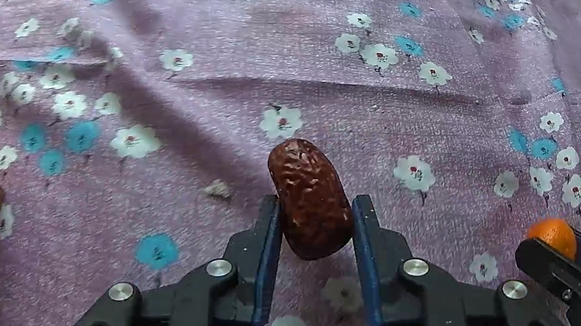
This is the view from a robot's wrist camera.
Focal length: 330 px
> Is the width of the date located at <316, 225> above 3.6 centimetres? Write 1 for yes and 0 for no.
0
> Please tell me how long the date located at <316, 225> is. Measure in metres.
Approximately 0.044 metres
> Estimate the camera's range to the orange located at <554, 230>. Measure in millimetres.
Approximately 132 millimetres
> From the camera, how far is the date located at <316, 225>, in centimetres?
Approximately 10.5 centimetres
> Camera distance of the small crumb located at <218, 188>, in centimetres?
Approximately 15.3 centimetres
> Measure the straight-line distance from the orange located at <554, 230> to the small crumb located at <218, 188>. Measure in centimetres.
Approximately 17.5 centimetres
